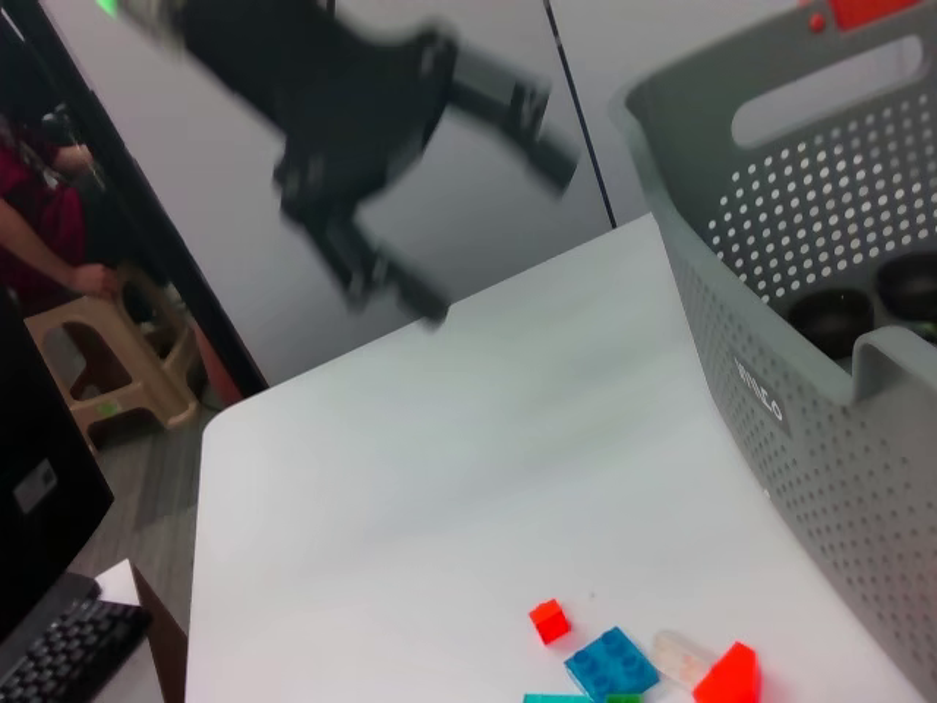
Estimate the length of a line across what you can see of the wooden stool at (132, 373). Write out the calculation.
True size ≈ 39.5 cm
Endpoints: (94, 299), (155, 418)
Apparent size = √((155 - 94)² + (418 - 299)²) = 134 px
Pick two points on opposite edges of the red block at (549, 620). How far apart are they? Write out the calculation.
True size ≈ 1.8 cm
Endpoints: (541, 604), (558, 638)
Apparent size = √((558 - 541)² + (638 - 604)²) = 38 px
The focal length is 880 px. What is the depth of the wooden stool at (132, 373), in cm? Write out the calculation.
Depth = focal length × true size / apparent size = 880 × 39.5 / 134 = 259.4 cm
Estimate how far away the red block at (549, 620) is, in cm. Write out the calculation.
Depth = focal length × true size / apparent size = 880 × 1.8 / 38 = 41.7 cm
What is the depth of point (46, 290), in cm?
241.1
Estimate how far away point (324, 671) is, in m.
0.483
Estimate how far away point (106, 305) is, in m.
2.444
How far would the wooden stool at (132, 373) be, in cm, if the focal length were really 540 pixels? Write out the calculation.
Depth = focal length × true size / apparent size = 540 × 39.5 / 134 = 159.2 cm
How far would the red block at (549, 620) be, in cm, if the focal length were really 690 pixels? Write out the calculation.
Depth = focal length × true size / apparent size = 690 × 1.8 / 38 = 32.7 cm
